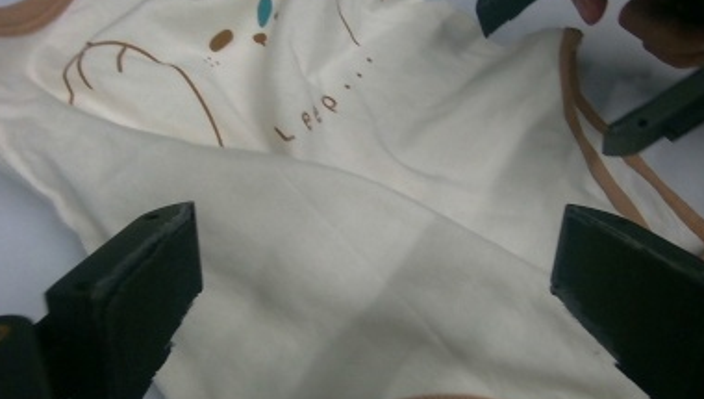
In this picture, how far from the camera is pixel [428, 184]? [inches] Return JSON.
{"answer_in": 7.3}
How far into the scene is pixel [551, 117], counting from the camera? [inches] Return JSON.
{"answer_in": 9.1}
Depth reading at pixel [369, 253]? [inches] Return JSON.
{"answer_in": 5.9}
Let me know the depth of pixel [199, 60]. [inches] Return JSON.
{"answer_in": 7.6}
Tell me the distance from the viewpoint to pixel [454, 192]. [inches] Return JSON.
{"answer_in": 7.4}
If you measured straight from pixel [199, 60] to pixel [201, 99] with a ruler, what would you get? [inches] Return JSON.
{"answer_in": 1.0}
